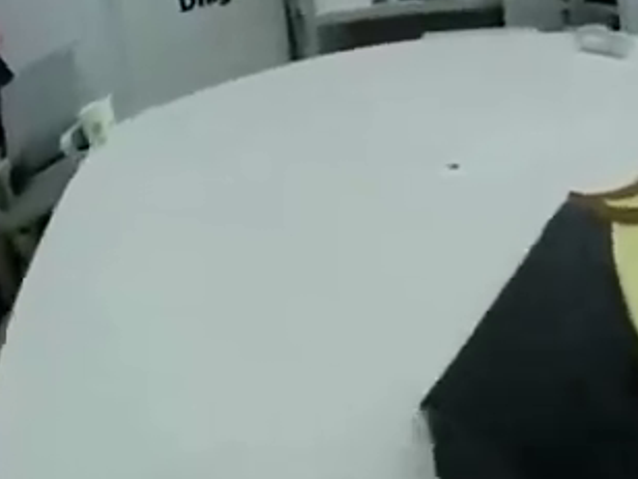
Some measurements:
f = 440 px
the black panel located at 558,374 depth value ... 18.9 cm.
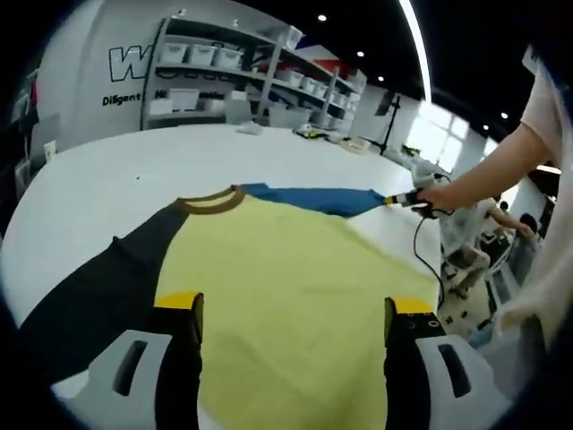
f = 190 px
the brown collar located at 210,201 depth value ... 32.0 cm.
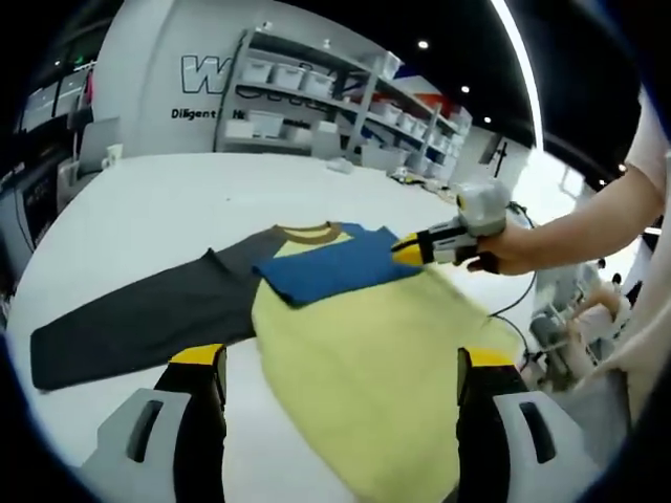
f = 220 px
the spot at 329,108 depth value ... 261.2 cm.
